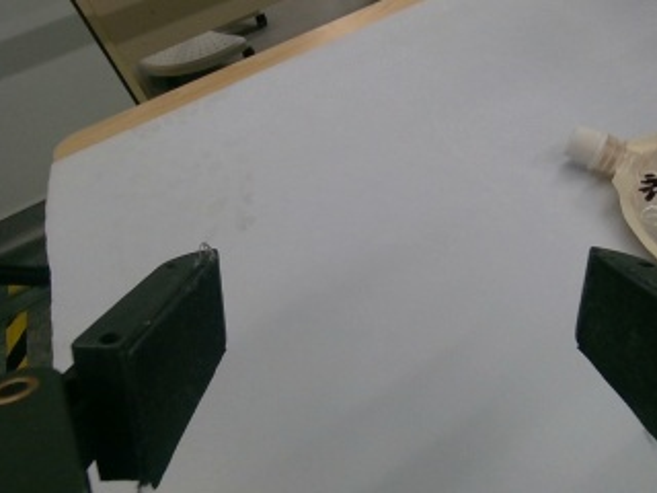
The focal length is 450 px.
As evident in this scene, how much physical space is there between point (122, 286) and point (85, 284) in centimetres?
2.7

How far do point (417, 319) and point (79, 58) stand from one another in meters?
1.342

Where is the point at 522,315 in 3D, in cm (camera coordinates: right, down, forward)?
(8.6, 3.0, 19.2)

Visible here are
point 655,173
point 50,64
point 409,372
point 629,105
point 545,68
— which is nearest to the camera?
point 409,372

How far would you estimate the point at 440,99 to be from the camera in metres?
0.315

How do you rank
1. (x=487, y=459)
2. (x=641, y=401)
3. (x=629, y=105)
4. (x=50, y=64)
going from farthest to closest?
1. (x=50, y=64)
2. (x=629, y=105)
3. (x=487, y=459)
4. (x=641, y=401)

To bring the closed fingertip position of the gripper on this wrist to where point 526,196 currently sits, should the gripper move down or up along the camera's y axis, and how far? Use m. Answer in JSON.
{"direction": "up", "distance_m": 0.035}

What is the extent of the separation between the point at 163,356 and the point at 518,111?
0.281 m

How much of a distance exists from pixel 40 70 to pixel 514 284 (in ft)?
4.511

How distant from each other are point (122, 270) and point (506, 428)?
8.91 inches

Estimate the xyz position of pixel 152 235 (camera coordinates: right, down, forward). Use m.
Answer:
(-0.111, -0.007, 0.290)

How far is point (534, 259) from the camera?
8.24 inches

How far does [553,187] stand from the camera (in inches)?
9.28

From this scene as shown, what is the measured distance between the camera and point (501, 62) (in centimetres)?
32.8

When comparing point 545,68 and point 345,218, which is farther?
point 545,68

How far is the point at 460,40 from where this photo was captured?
0.364 meters

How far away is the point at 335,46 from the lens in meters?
0.408

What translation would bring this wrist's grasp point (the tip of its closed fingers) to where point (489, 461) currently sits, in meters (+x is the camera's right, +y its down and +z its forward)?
(0.043, 0.071, 0.046)

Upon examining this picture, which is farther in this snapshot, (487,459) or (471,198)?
(471,198)

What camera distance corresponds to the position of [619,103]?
0.268 m

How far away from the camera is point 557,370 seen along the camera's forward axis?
173 mm

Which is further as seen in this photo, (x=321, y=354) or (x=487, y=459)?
(x=321, y=354)

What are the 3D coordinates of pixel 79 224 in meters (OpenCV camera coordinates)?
(-0.171, -0.015, 0.314)

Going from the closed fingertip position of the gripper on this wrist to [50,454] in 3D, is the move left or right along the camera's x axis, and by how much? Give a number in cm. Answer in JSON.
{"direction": "left", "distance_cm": 4.7}

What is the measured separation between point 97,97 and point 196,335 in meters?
1.419

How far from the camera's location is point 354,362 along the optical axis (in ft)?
0.649

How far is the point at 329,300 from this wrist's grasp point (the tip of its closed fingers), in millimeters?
114
